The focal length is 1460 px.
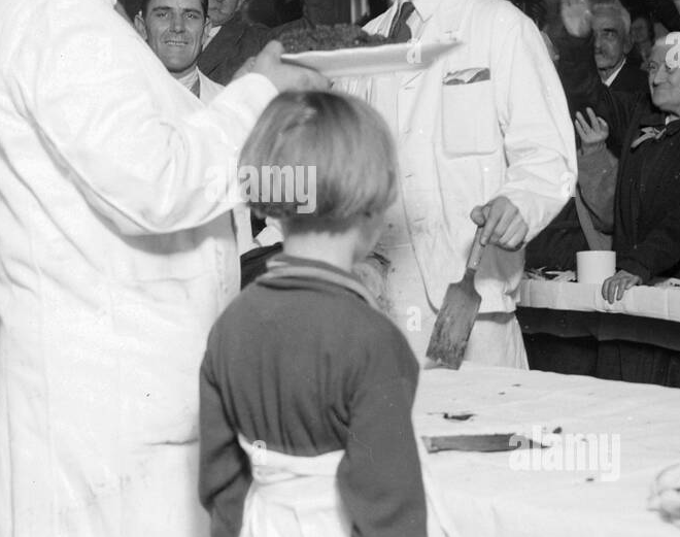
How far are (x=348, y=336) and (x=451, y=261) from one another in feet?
5.39

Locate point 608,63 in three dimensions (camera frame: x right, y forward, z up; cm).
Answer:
(116, 639, 89)

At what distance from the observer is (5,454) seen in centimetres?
222

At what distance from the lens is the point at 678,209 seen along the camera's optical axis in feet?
15.7

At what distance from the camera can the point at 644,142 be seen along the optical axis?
5.04 m

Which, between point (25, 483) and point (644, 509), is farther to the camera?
point (25, 483)

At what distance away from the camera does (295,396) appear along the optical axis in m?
1.80

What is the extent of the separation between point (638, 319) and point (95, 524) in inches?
111

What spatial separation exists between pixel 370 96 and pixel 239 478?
1.72 meters

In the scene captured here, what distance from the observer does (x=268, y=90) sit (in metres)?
2.16

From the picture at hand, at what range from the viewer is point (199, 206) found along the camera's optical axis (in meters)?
2.09

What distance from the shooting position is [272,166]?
1.84 meters

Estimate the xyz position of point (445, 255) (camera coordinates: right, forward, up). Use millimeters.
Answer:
(245, 3409, 31)

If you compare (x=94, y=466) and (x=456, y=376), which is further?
(x=456, y=376)

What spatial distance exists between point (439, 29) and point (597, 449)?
59.6 inches

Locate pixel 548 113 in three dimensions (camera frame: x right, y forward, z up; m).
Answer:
(0.48, 3.36, 0.35)

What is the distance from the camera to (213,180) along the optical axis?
208 centimetres

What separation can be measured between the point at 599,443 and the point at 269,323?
0.62 metres

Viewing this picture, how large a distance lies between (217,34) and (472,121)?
3.33 meters

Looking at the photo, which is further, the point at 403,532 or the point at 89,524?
the point at 89,524

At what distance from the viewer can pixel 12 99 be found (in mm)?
2118

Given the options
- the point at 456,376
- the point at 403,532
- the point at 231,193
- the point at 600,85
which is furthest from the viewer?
the point at 600,85

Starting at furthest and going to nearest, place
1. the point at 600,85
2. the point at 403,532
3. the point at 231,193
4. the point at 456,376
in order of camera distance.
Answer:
the point at 600,85 → the point at 456,376 → the point at 231,193 → the point at 403,532
